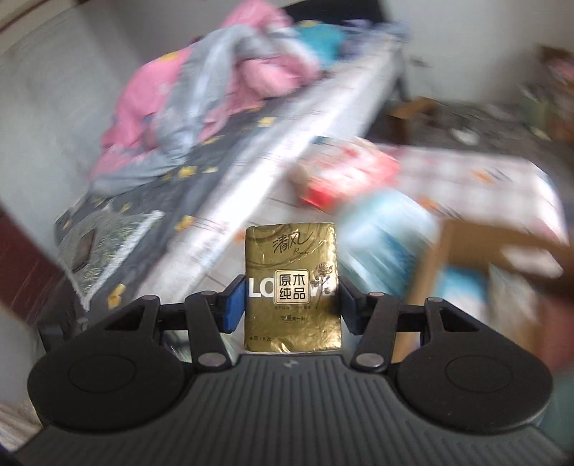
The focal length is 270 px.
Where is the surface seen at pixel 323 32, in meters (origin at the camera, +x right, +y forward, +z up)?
(0.165, 1.170, 1.009)

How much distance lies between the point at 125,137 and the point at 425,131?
1.622m

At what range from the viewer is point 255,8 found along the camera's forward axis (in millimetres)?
1013

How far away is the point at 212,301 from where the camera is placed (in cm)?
9.5

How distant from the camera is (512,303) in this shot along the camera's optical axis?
0.232m

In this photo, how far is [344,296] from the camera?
107 mm

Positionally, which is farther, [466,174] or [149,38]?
[149,38]

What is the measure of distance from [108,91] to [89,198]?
1.982 m

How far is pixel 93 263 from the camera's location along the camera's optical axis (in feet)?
1.847

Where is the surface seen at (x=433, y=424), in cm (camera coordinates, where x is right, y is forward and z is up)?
(2.8, 3.6, -4.0)

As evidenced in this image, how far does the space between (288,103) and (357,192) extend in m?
0.570

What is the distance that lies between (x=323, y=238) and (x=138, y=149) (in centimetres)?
127.6

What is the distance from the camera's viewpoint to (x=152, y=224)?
64.4 centimetres

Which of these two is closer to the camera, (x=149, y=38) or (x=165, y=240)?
(x=165, y=240)

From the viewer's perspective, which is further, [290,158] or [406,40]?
[406,40]

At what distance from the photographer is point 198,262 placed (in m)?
0.486

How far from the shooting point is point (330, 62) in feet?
3.845
